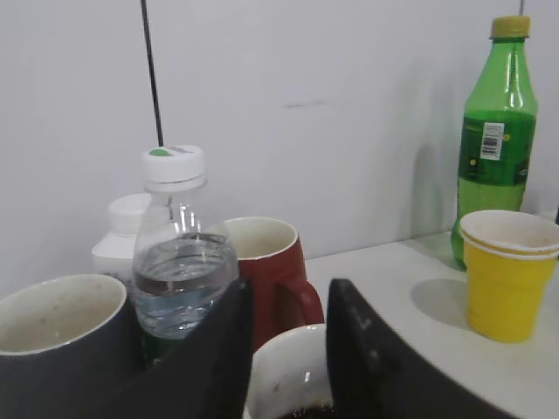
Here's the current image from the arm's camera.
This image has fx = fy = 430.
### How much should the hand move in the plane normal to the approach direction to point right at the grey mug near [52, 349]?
left 115 millimeters, down 71 millimeters

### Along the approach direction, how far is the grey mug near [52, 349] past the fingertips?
72 millimeters

